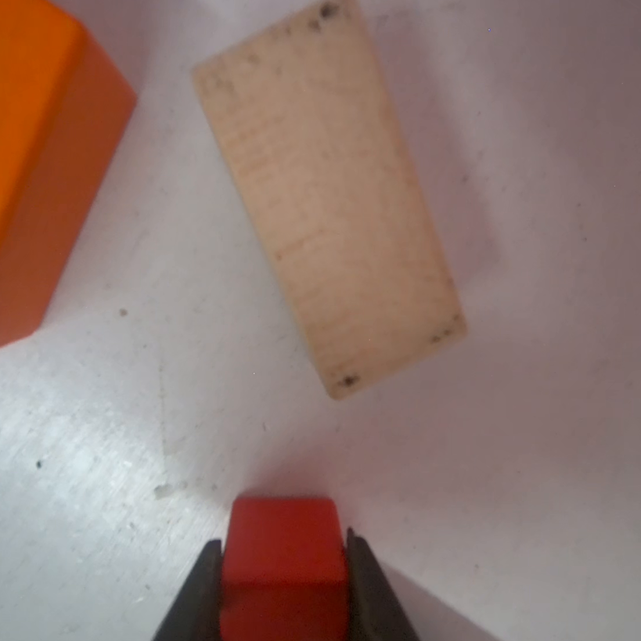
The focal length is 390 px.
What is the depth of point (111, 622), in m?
0.115
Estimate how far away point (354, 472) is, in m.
0.115
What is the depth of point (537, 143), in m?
0.098
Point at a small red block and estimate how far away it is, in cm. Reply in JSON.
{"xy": [283, 615], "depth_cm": 7.7}
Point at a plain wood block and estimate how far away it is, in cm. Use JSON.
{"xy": [294, 97], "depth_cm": 6.7}
